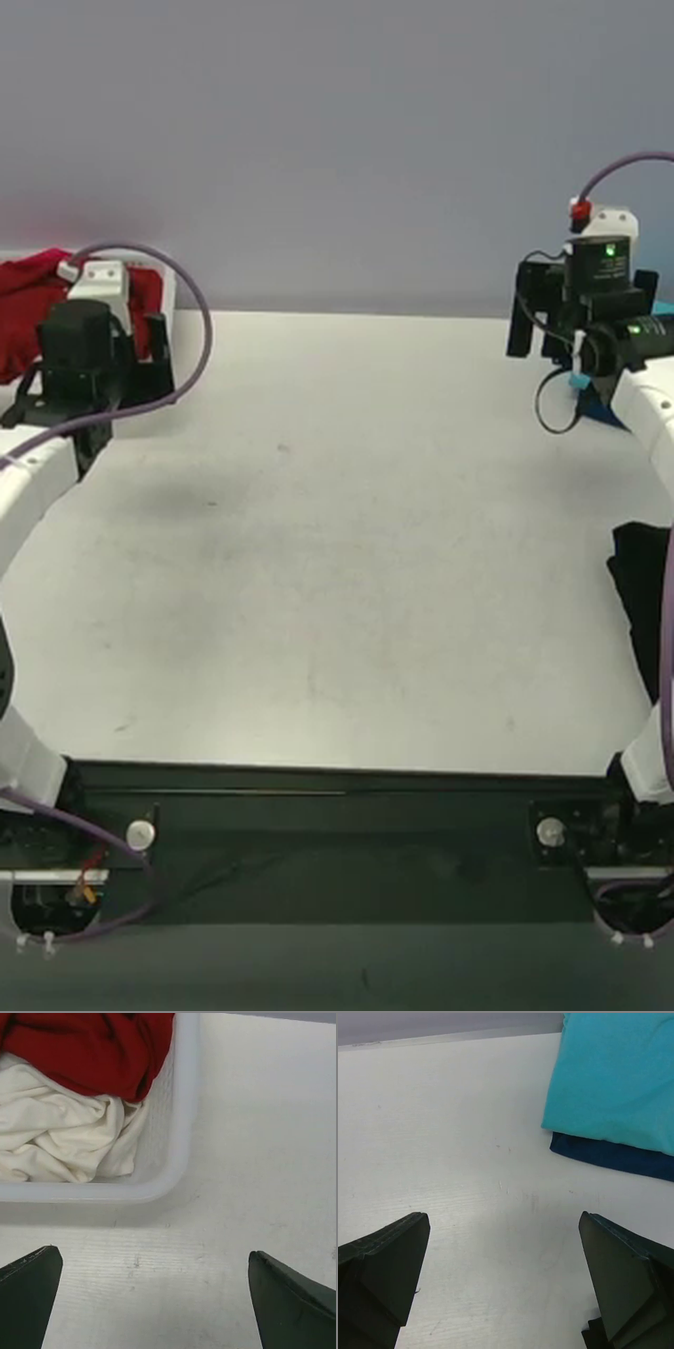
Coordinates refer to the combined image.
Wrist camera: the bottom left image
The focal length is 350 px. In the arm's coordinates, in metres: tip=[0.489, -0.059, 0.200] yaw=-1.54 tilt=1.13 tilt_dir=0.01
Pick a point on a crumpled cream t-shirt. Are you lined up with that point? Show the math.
Crumpled cream t-shirt: at (33, 1133)
Going straight down, the gripper lands at: (155, 1282)
Error right in the picture ~ -0.097 m
Error up in the picture ~ 0.110 m
Picture right, in the arm's axes = (cos(yaw), sin(yaw)) = (cos(-1.54), sin(-1.54)) = (0.031, -1.000)
Picture up, in the arm's axes = (-sin(yaw), cos(yaw)) = (1.000, 0.031)
Move = error right * picture right + error up * picture up = -0.097 * (0.031, -1.000) + 0.110 * (1.000, 0.031) = (0.107, 0.100) m
Target = tip + move = (0.489, -0.059) + (0.107, 0.100) = (0.596, 0.041) m
Distance to move = sqrt(0.107**2 + 0.100**2) = 0.146 m
Lined up (within 0.02 m)? 0.146 >= 0.02, so no
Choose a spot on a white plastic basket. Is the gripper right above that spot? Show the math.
White plastic basket: at (176, 1169)
Going straight down, the gripper lands at: (155, 1282)
Error right in the picture ~ 0.014 m
Error up in the picture ~ 0.072 m
Picture right, in the arm's axes = (cos(yaw), sin(yaw)) = (cos(-1.54), sin(-1.54)) = (0.031, -1.000)
Picture up, in the arm's axes = (-sin(yaw), cos(yaw)) = (1.000, 0.031)
Move = error right * picture right + error up * picture up = 0.014 * (0.031, -1.000) + 0.072 * (1.000, 0.031) = (0.072, -0.012) m
Target = tip + move = (0.489, -0.059) + (0.072, -0.012) = (0.561, -0.071) m
Distance to move = sqrt(0.072**2 + (-0.012)**2) = 0.073 m
Lined up (within 0.02 m)? 0.073 >= 0.02, so no
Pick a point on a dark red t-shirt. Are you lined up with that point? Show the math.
Dark red t-shirt: at (60, 1035)
Going straight down, the gripper lands at: (155, 1282)
Error right in the picture ~ -0.074 m
Error up in the picture ~ 0.175 m
Picture right, in the arm's axes = (cos(yaw), sin(yaw)) = (cos(-1.54), sin(-1.54)) = (0.031, -1.000)
Picture up, in the arm's axes = (-sin(yaw), cos(yaw)) = (1.000, 0.031)
Move = error right * picture right + error up * picture up = -0.074 * (0.031, -1.000) + 0.175 * (1.000, 0.031) = (0.173, 0.079) m
Target = tip + move = (0.489, -0.059) + (0.173, 0.079) = (0.662, 0.020) m
Distance to move = sqrt(0.173**2 + 0.079**2) = 0.190 m
Lined up (within 0.02 m)? 0.190 >= 0.02, so no
